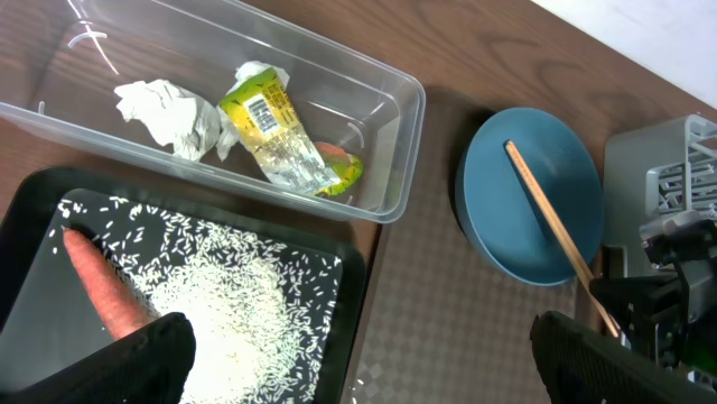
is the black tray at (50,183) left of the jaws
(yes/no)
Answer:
yes
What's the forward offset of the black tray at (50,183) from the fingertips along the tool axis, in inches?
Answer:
around 7.8 inches
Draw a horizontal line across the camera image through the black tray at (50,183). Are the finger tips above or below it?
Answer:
below
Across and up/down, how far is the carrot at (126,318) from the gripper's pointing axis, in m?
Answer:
0.183 metres to the left / 0.132 metres down
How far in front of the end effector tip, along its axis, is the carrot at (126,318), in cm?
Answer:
around 14.2 centimetres
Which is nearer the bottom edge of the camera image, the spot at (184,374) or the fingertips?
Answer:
the spot at (184,374)
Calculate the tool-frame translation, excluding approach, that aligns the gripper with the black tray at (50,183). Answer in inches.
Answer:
9.9 inches to the left / 1.7 inches down
